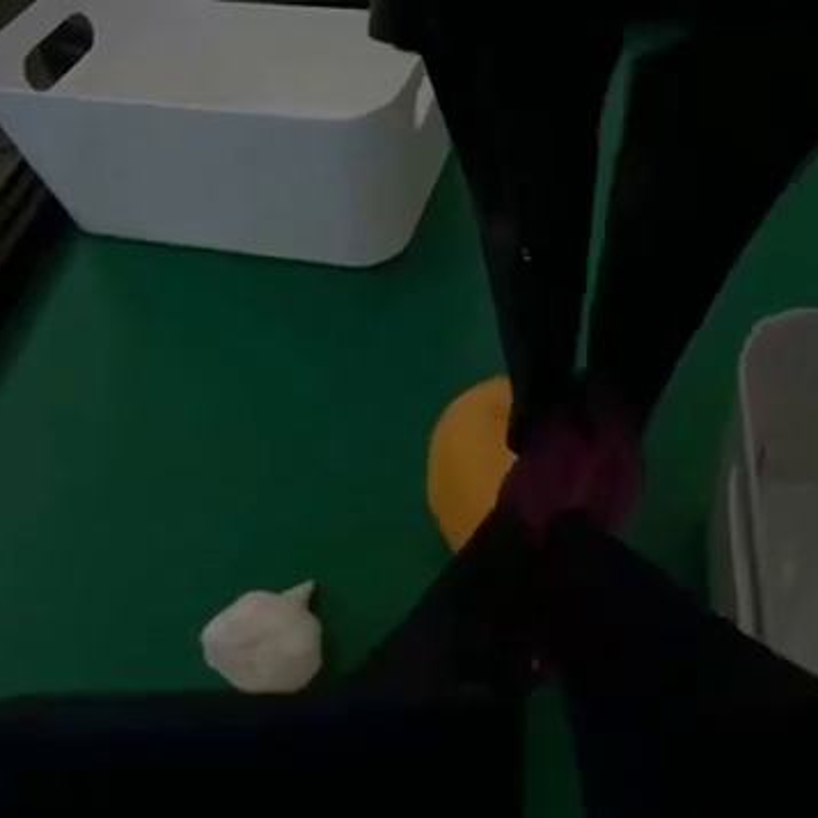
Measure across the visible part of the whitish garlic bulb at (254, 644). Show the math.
Real size: about 3.3 cm
Edges: (206, 652), (319, 634)
Apparent size = sqrt((319 - 206)^2 + (652 - 634)^2) = 114 px
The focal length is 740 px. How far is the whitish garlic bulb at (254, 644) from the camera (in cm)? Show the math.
Distance from the camera = focal length * real size / apparent size = 740 * 3.3 / 114 = 21.4 cm
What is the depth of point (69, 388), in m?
0.314
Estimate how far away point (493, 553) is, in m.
0.088
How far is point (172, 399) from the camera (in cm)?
30.7
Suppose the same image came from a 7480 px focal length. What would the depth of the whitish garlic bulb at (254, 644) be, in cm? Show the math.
Distance from the camera = focal length * real size / apparent size = 7480 * 3.3 / 114 = 216.5 cm
